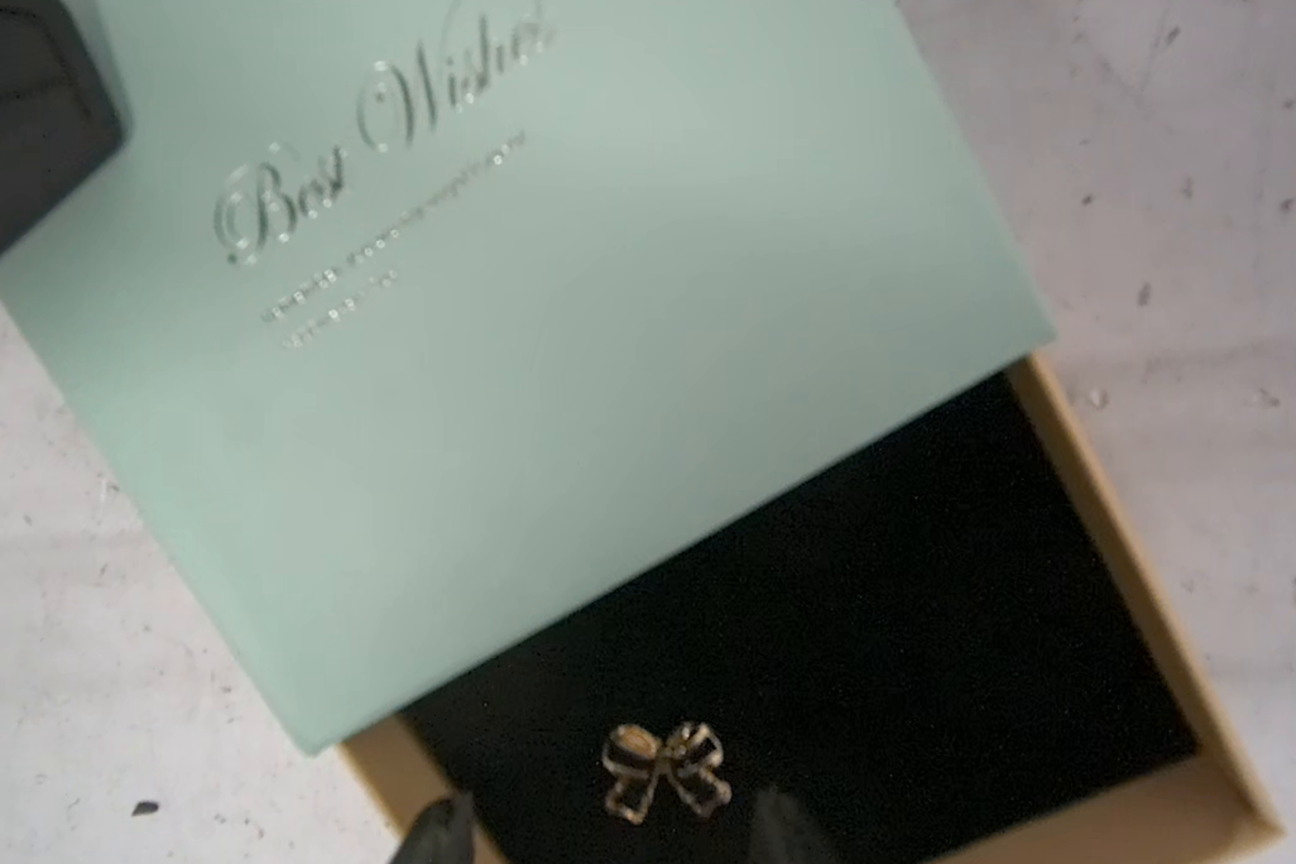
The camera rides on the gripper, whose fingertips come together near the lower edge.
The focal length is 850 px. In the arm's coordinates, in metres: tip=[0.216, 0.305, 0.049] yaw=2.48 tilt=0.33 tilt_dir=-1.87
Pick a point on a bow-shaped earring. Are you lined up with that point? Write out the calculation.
Bow-shaped earring: at (642, 758)
Where the gripper would land: (652, 689)
Offset right in the image ≈ -0.001 m
Offset up in the image ≈ -0.011 m
Image right, in the arm's axes = (cos(yaw), sin(yaw)) = (cos(2.48), sin(2.48)) = (-0.789, 0.614)
Image up, in the arm's axes = (-sin(yaw), cos(yaw)) = (-0.614, -0.789)
Move = offset right × image right + offset up × image up = -0.001 × (-0.789, 0.614) + (-0.011) × (-0.614, -0.789) = (0.008, 0.008) m
New position = tip + move = (0.216, 0.305) + (0.008, 0.008) = (0.224, 0.313) m
Length of the move = √(0.008² + 0.008²) = 0.011 m
Lined up (within 0.02 m)? 0.011 < 0.02, so yes
